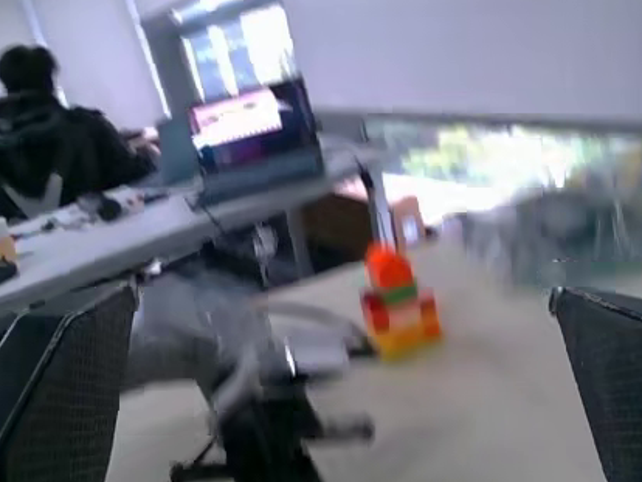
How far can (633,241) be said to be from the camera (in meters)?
0.645

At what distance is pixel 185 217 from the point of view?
1216mm

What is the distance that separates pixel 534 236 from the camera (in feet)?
2.120

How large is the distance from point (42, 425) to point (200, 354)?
12.50 inches

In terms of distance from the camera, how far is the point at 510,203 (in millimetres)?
684

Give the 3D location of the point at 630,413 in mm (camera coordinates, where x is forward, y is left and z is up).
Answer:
(85, -41, -23)

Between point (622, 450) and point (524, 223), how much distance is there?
59.3cm

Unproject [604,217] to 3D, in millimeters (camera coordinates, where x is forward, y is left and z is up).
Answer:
(640, -282, 23)

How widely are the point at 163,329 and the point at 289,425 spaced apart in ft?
0.331

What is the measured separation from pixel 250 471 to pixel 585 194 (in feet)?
1.583

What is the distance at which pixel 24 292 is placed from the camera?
1.044m

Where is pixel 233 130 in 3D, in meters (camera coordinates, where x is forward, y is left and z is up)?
(1.363, 0.196, 0.245)

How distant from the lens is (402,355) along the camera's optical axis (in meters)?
0.577

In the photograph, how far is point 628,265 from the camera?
623 mm

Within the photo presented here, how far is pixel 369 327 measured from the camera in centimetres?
58.8

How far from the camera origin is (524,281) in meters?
0.643
